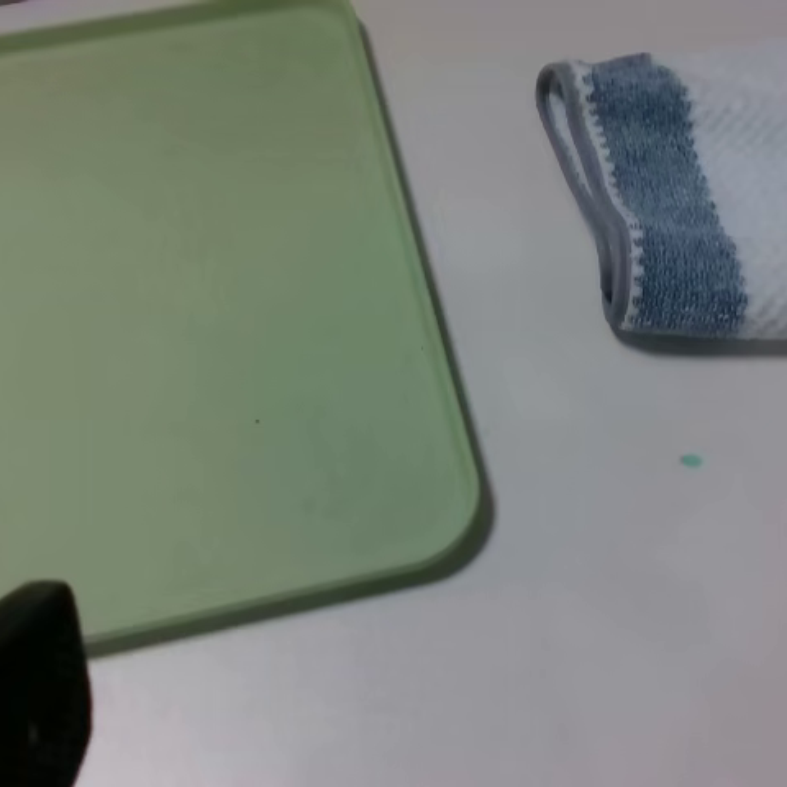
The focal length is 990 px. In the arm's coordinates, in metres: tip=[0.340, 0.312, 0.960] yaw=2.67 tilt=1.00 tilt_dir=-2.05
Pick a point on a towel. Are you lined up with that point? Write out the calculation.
Towel: at (773, 189)
Spot straight below the gripper: below the image
Error right in the image ≈ 0.145 m
Error up in the image ≈ 0.292 m
Image right, in the arm's axes = (cos(yaw), sin(yaw)) = (cos(2.67), sin(2.67)) = (-0.891, 0.454)
Image up, in the arm's axes = (-sin(yaw), cos(yaw)) = (-0.454, -0.891)
Move = error right · image right + error up · image up = 0.145 · (-0.891, 0.454) + 0.292 · (-0.454, -0.891) = (-0.262, -0.194) m
New position = tip + move = (0.340, 0.312) + (-0.262, -0.194) = (0.078, 0.118) m
Distance to move = √((-0.262)² + (-0.194)²) = 0.326 m
Lined up (within 0.02 m)? 0.326 ≥ 0.02, so no
